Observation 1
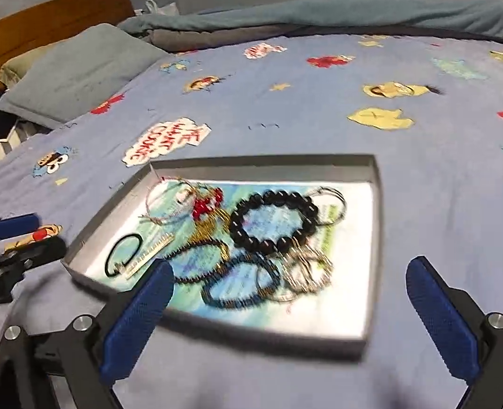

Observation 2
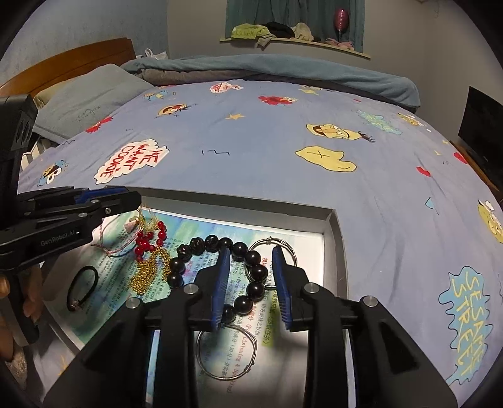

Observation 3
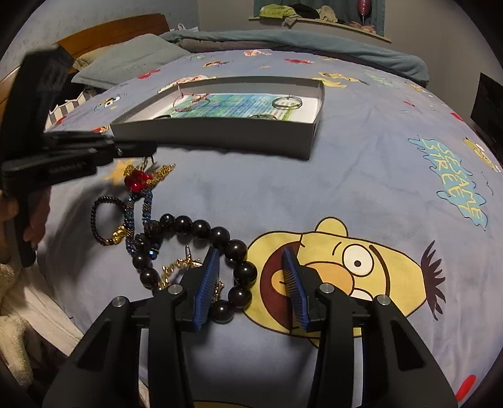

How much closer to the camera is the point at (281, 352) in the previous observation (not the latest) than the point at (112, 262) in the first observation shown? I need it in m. 0.178 m
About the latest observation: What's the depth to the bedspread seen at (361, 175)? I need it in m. Around 0.149 m
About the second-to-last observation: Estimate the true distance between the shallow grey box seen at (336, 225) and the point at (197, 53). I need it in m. Around 2.391 m
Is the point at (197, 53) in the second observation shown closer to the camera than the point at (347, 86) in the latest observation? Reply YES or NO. NO
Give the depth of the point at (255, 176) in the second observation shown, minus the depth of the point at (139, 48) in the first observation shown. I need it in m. -0.827 m
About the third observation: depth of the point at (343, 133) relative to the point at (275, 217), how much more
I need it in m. Around 0.062 m
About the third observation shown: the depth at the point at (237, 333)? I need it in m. Around 0.098 m
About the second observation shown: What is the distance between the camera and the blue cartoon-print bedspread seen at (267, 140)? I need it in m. Around 0.343 m
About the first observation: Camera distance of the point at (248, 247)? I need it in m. Around 0.255 m
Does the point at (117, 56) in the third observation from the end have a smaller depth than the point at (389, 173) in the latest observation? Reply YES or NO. NO
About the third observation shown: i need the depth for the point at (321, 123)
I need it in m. Around 0.213 m
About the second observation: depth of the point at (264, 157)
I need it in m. Around 0.297 m
